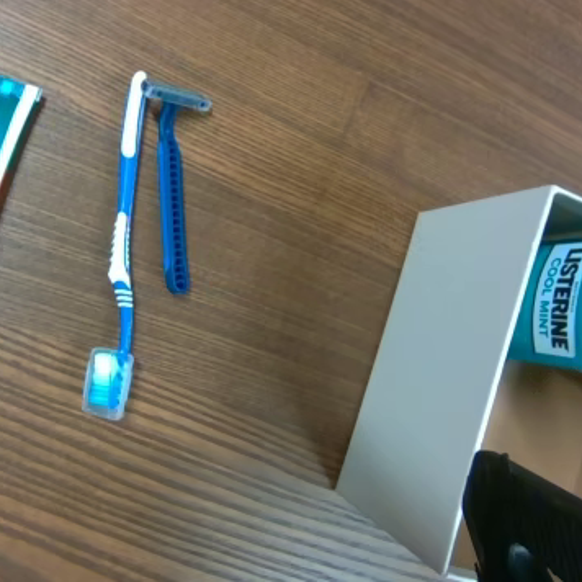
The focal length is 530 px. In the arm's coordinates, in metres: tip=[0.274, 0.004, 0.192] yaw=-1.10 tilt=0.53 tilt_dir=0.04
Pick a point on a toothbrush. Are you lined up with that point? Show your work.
Toothbrush: pixel (108, 375)
Spot straight below the gripper: (125, 358)
Gap right in the image ≈ -0.008 m
Gap up in the image ≈ -0.009 m
Image right, in the arm's axes = (cos(yaw), sin(yaw)) = (cos(-1.10), sin(-1.10)) = (0.454, -0.891)
Image up, in the arm's axes = (-sin(yaw), cos(yaw)) = (0.891, 0.454)
Move = gap right × image right + gap up × image up = -0.008 × (0.454, -0.891) + (-0.009) × (0.891, 0.454) = (-0.012, 0.003) m
New position = tip + move = (0.274, 0.004) + (-0.012, 0.003) = (0.262, 0.007) m
Distance to move = √((-0.012)² + 0.003²) = 0.012 m
Lined up (within 0.02 m)? 0.012 < 0.02, so yes
